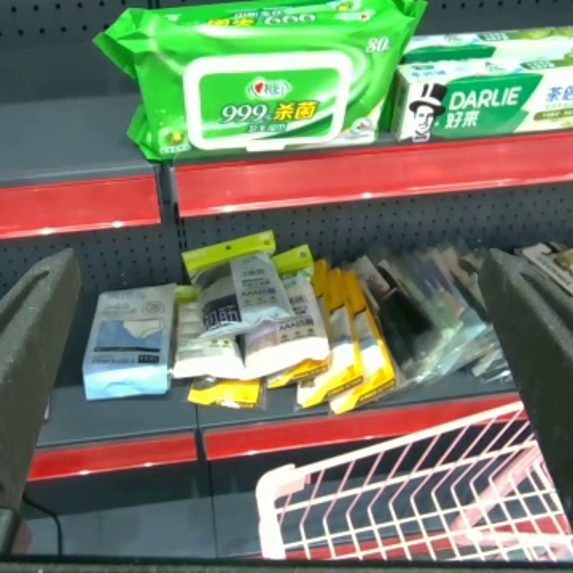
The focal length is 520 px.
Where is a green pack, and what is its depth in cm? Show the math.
Location: (498, 96)
Edge pixels: (529, 59), (535, 130)
Span in the image = √((535 - 529)² + (130 - 59)²) = 71 px
True span ≈ 5.8 cm
Distance = focal length · true span / span in the image = 520 · 5.8 / 71 = 42.5 cm
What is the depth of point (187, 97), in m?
0.35
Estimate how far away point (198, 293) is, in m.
0.82
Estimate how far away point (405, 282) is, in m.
0.90
